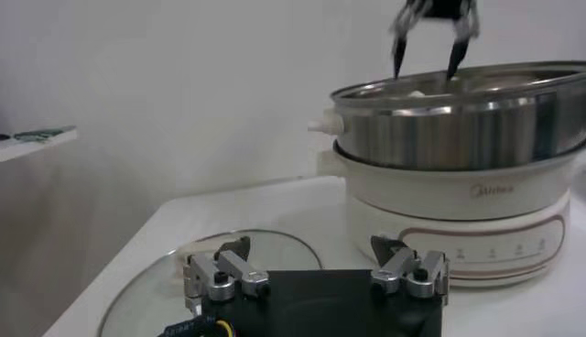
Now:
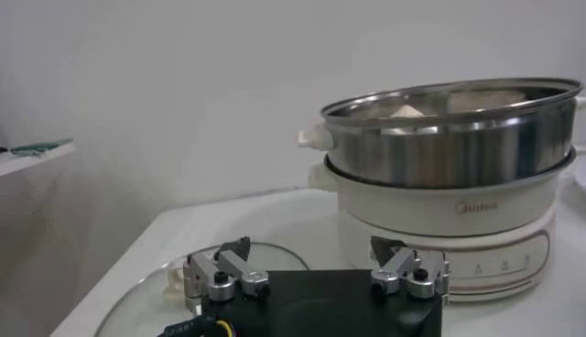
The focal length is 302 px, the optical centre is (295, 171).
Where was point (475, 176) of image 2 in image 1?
[490, 158]
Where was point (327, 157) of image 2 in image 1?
[336, 142]
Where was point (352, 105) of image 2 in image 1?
[362, 91]
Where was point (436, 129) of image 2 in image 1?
[449, 109]
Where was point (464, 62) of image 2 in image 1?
[473, 50]
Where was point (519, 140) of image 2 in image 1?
[536, 121]
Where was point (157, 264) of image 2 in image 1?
[162, 251]
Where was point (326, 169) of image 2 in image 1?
[335, 154]
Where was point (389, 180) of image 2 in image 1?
[401, 163]
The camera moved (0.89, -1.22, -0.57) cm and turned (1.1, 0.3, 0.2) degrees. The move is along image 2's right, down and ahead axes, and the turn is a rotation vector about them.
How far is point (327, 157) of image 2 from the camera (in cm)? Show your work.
Match in image 1: (336, 142)
Lens distortion: small
With the camera's turn undone = (336, 142) rotated by (-1.1, -0.3, -0.2) degrees = (334, 148)
Disparity in y = 148 - 157 = -9 px, too small to triangulate
Estimated depth ≈ 42.0 cm
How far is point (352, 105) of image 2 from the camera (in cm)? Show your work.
Match in image 1: (362, 91)
Lens distortion: small
With the camera's turn undone = (362, 91) rotated by (-1.1, -0.3, -0.2) degrees = (360, 97)
Disparity in x = 360 - 352 = 8 px, too small to triangulate
Estimated depth ≈ 48.9 cm
